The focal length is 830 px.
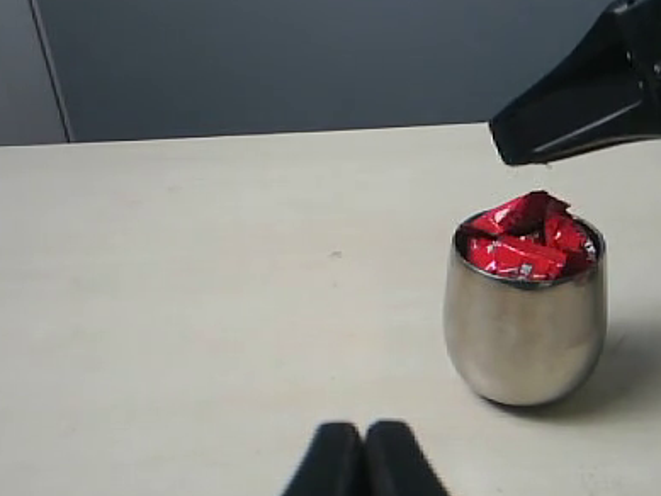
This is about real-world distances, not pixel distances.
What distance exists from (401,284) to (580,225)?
140 mm

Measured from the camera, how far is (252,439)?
1.321 feet

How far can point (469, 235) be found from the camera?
40.3 centimetres

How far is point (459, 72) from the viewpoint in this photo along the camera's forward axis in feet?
3.36

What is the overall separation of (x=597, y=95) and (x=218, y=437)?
0.23 m

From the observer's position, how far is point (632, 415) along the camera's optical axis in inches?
15.65

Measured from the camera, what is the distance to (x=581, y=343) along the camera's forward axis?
37.6 centimetres

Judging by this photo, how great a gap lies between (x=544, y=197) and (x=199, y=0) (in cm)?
68.4

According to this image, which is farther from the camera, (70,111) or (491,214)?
(70,111)

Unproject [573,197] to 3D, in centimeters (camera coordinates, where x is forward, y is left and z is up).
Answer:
(59.5, -17.4, 3.6)

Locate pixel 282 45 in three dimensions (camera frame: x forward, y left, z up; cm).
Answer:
(100.9, 5.7, 24.3)

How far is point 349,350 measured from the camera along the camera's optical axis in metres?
0.46

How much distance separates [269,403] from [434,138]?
0.34m

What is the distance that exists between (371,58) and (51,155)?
43.8 cm

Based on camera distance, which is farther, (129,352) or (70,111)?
(70,111)

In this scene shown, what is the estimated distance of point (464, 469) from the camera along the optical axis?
0.37 metres

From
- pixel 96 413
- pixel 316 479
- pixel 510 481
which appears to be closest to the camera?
pixel 316 479

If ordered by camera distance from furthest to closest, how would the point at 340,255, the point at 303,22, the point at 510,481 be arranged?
the point at 303,22
the point at 340,255
the point at 510,481

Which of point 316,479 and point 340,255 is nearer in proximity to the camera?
point 316,479

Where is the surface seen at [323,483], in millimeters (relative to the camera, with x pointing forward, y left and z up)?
(96, 1, -27)

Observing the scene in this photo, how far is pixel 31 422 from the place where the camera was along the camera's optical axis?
1.398 feet

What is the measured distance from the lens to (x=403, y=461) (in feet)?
0.34

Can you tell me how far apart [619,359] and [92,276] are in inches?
12.86
